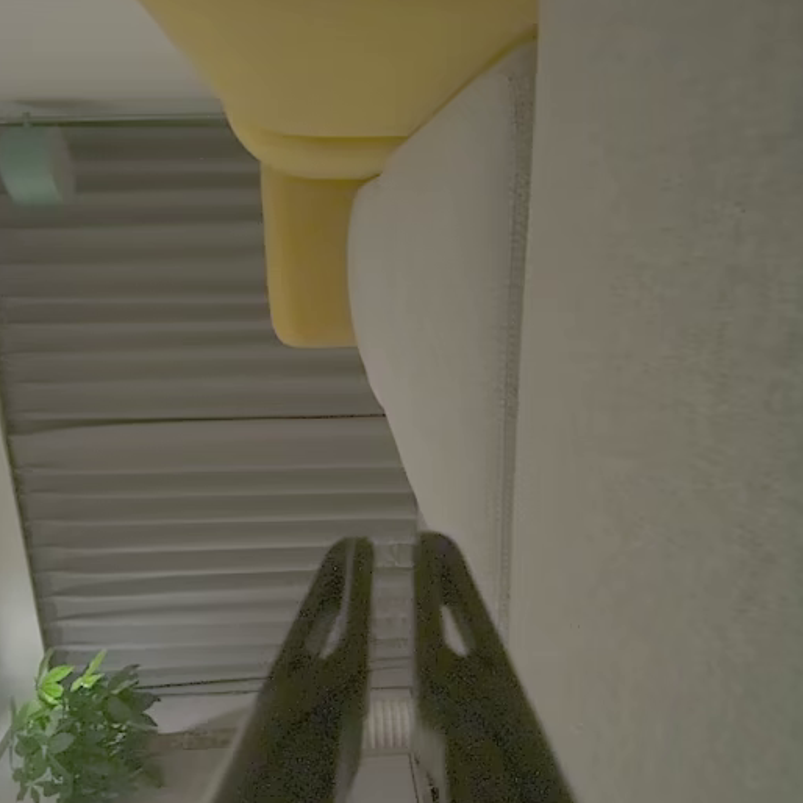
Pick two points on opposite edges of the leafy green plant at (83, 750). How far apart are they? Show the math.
Real size ≈ 62.2 cm
Edges: (8, 753), (150, 748)
Size in the image = √((150 − 8)² + (753 − 748)²) = 142 px
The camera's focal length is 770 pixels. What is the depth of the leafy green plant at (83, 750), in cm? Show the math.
Distance from the camera = focal length × real size ÷ size in the image = 770 × 62.2 ÷ 142 = 337.3 cm
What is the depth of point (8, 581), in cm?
400.7
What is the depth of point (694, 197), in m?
0.212
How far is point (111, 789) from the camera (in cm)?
350.6
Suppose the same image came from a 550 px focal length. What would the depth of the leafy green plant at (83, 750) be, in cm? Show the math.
Distance from the camera = focal length × real size ÷ size in the image = 550 × 62.2 ÷ 142 = 240.9 cm
